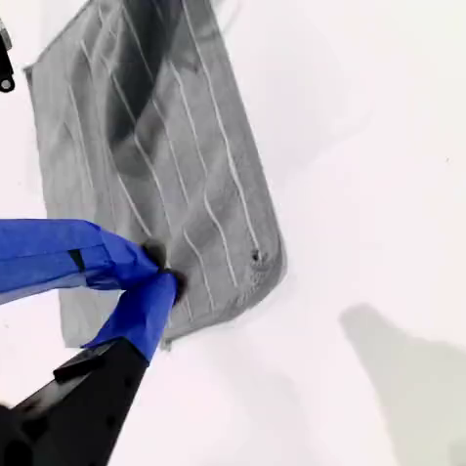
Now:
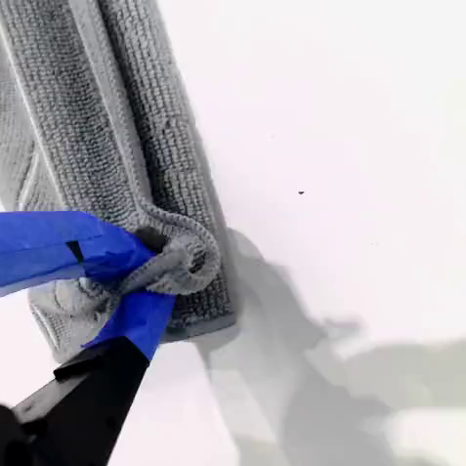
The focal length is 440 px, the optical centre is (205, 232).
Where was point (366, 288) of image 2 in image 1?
[266, 373]
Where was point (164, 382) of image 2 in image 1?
[176, 420]
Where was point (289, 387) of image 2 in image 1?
[234, 428]
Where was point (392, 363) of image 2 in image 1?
[276, 417]
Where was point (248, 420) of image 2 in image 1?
[215, 448]
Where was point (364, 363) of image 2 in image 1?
[265, 416]
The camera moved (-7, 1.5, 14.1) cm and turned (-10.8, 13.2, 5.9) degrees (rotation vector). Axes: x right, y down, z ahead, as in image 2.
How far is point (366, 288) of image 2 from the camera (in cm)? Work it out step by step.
In image 1: (266, 373)
Lens distortion: small
Without the rotation = (266, 373) rotated by (10.8, -13.2, -5.9) degrees = (173, 283)
Parallax in x = 173 - 366 = -193 px
Pixels from centre = 173 - 205 = -32 px
Depth = (focal length * move right - pixels from centre * move ahead) / parallax = (440 * (-7) - (-32) * 14.1) / (-193) = (-3080 - (-451.2)) / (-193) = -2628.8 / (-193) = 13.6 cm
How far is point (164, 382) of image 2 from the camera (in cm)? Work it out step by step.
In image 1: (176, 420)
Lens distortion: small
Without the rotation = (176, 420) rotated by (10.8, -13.2, -5.9) degrees = (91, 340)
Parallax in x = 91 - 164 = -73 px
Pixels from centre = 91 - 205 = -114 px
Depth = (focal length * move right - pixels from centre * move ahead) / parallax = (440 * (-7) - (-114) * 14.1) / (-73) = (-3080 - (-1607.4)) / (-73) = -1472.6 / (-73) = 20.2 cm
